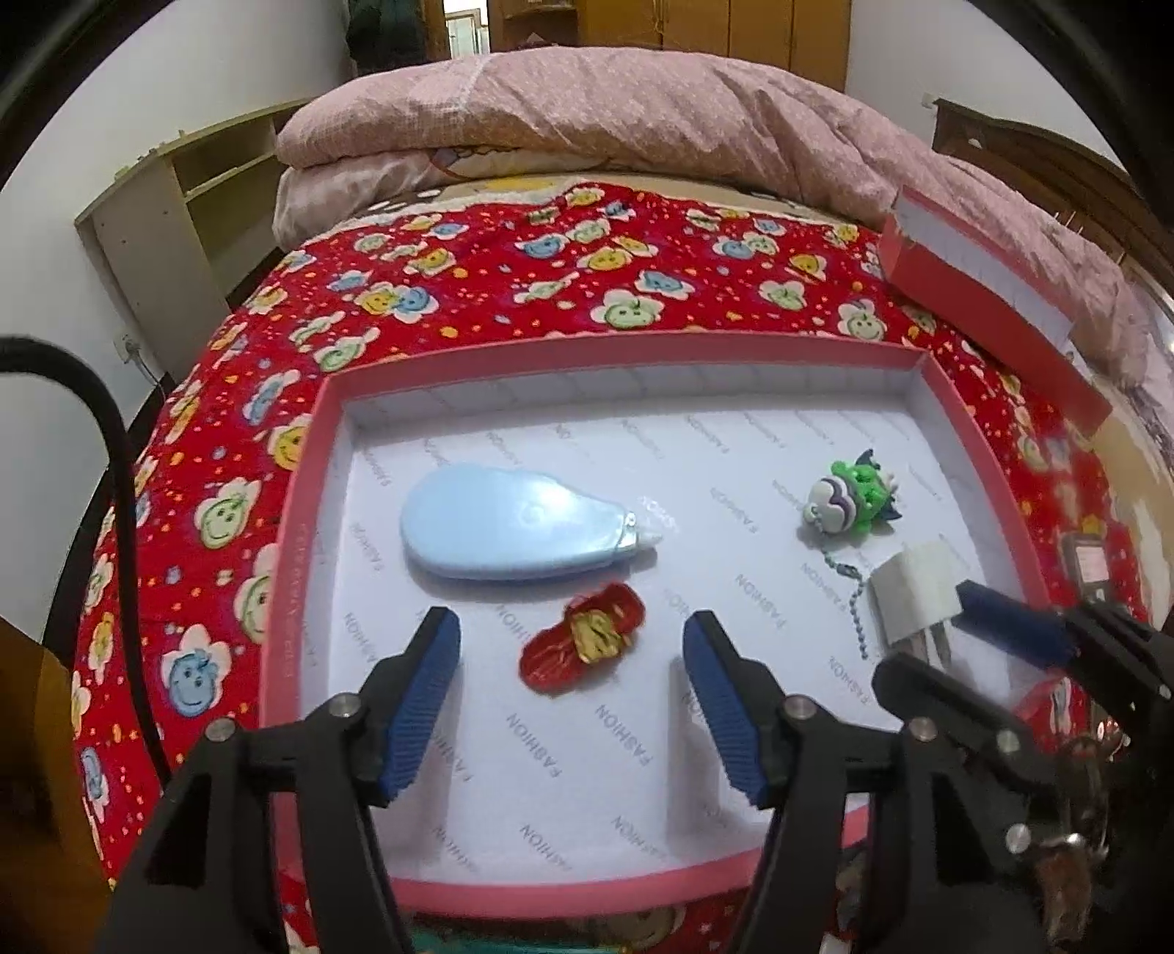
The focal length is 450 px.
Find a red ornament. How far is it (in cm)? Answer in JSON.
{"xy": [596, 627], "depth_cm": 12.1}
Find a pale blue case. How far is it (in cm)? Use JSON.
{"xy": [470, 521], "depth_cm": 14.1}
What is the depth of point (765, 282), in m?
0.267
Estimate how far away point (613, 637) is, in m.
0.120
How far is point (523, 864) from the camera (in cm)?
10.0
